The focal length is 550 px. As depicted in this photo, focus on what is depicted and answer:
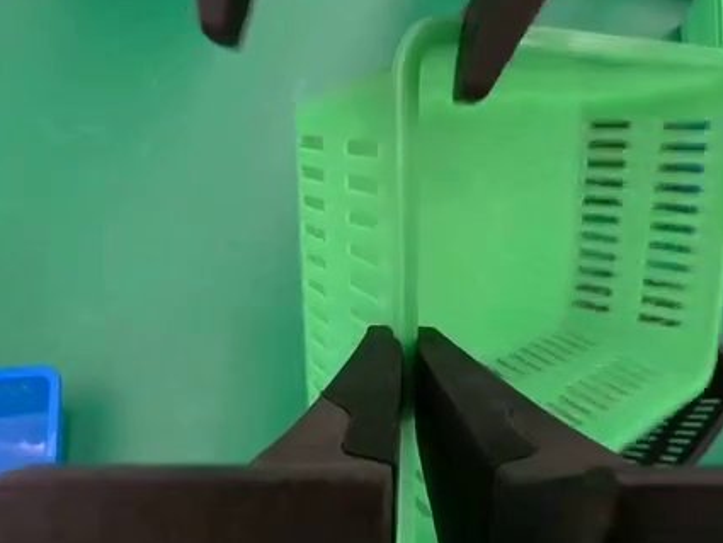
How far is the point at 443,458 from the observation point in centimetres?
8.0

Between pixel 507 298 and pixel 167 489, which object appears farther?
pixel 507 298

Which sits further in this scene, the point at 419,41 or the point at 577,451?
the point at 419,41

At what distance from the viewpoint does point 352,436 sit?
2.57 inches

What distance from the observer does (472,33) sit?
0.081m

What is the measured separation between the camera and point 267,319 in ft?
1.082

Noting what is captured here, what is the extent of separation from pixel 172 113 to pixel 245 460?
0.743ft

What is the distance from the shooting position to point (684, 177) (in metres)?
0.196

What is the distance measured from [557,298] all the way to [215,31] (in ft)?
0.615

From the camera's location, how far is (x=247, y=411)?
0.310 meters

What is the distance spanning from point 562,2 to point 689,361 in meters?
0.378

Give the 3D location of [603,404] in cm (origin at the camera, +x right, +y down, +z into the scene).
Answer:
(7.9, 4.3, 18.1)

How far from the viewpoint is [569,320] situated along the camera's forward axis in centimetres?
23.2

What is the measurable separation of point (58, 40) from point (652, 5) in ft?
1.596

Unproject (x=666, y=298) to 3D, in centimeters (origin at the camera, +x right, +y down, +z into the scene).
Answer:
(11.3, 1.0, 20.5)

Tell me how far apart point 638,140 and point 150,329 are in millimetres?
263

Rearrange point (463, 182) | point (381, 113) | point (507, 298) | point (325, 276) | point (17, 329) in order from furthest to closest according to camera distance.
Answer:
point (17, 329) > point (507, 298) > point (463, 182) > point (325, 276) > point (381, 113)

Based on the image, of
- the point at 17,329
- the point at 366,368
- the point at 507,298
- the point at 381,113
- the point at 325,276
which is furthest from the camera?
the point at 17,329

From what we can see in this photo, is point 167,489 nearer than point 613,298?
Yes

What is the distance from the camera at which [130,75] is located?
36.6 centimetres

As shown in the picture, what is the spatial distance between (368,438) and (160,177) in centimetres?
31.9

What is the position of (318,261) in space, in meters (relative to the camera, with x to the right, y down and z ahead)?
(-0.011, -0.003, 0.140)

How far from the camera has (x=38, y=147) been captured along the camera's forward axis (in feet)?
1.107
